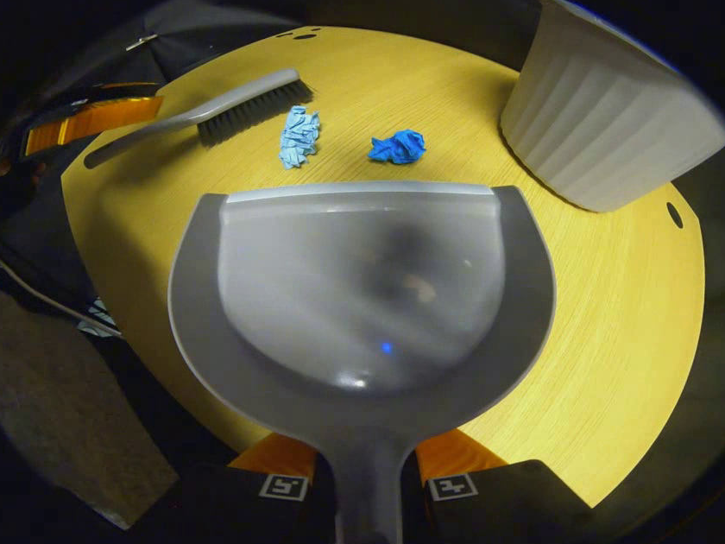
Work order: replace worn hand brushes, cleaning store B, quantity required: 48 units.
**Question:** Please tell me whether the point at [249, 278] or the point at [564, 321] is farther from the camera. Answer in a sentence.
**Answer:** The farther one is the point at [564, 321].

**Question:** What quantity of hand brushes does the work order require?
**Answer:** The work order requires 48 units.

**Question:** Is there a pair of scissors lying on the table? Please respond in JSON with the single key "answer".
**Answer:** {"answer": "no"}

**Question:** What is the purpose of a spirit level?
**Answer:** A spirit level is used to check whether a surface is perfectly horizontal or vertical.

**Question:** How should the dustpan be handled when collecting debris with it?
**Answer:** The dustpan should be held by its handle with its front edge flat against the surface, and then kept level while it is lifted.

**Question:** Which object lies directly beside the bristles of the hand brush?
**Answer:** A light blue crumpled piece of material lies next to the bristles of the hand brush.

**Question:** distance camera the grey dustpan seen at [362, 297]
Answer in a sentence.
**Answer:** It's 161 millimetres away.

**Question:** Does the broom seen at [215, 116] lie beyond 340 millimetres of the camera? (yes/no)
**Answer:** No

